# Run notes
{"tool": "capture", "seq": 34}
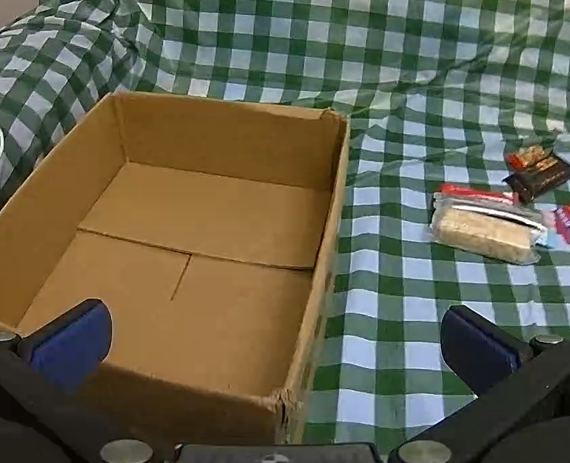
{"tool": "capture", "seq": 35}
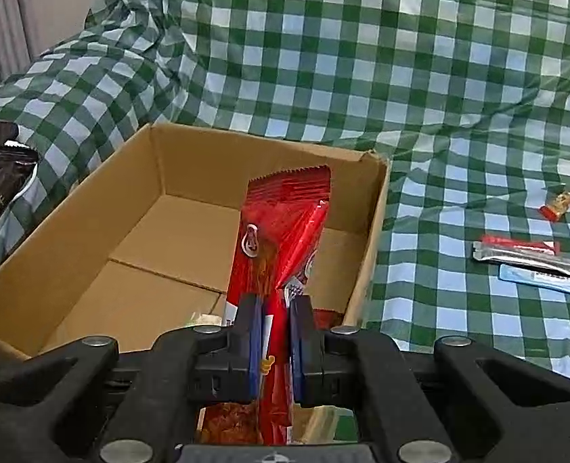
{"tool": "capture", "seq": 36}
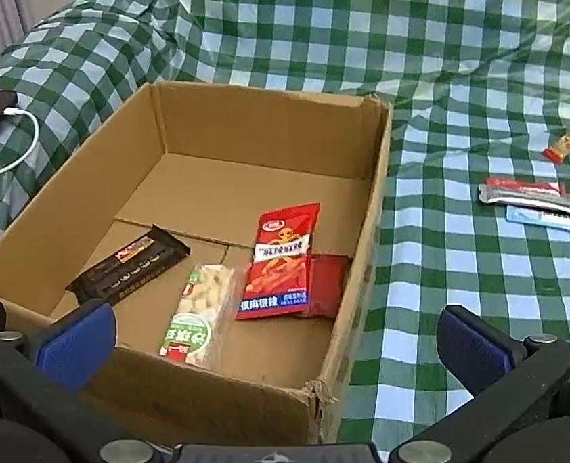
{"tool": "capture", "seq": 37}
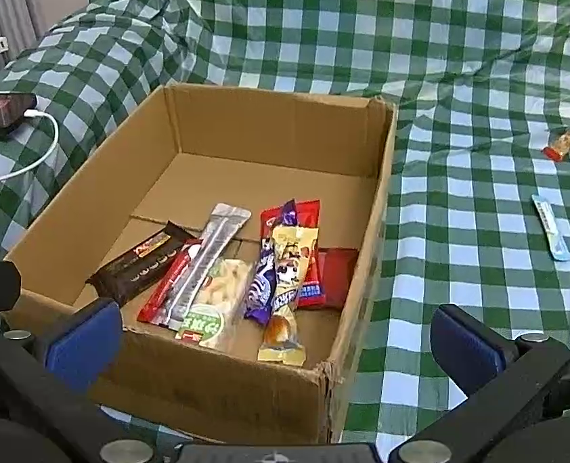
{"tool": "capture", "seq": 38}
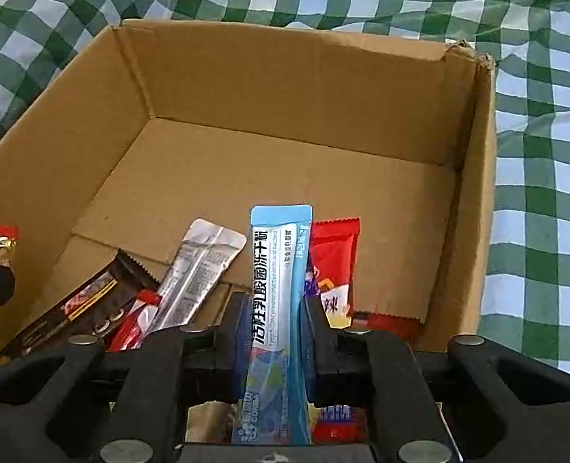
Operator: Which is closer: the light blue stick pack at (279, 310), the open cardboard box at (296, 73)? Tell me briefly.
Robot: Closer: the light blue stick pack
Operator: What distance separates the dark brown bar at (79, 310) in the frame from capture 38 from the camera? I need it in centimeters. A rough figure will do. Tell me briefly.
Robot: About 30 cm.
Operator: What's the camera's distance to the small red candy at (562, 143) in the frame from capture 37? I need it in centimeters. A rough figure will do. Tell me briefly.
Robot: The small red candy at (562, 143) in the frame from capture 37 sits about 62 cm away.
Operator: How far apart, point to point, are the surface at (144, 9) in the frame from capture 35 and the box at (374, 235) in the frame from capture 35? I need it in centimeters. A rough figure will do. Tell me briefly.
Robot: 60 cm
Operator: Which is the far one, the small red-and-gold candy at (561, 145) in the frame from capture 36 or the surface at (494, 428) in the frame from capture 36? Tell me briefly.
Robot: The farther one is the small red-and-gold candy at (561, 145) in the frame from capture 36.
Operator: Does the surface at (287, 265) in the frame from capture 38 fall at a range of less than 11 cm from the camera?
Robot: no
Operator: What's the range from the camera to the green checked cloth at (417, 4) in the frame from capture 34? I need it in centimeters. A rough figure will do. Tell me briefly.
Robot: About 71 cm.
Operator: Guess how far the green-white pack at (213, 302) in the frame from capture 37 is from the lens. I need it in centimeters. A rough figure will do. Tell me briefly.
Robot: 42 cm.
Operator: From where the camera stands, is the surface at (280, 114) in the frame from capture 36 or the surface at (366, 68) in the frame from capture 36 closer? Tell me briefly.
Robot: The surface at (280, 114) in the frame from capture 36 sits closer.
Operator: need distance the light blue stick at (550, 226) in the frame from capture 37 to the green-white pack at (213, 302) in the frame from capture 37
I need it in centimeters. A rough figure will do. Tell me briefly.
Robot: Straight line: 38 cm.
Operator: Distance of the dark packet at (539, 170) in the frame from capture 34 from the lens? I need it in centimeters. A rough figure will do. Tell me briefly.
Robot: 62 cm or so.
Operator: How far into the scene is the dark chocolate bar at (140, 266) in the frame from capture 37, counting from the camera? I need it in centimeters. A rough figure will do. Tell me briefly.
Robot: About 47 cm from the camera.
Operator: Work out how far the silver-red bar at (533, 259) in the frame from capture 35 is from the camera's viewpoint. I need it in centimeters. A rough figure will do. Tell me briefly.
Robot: Depth: 55 cm.
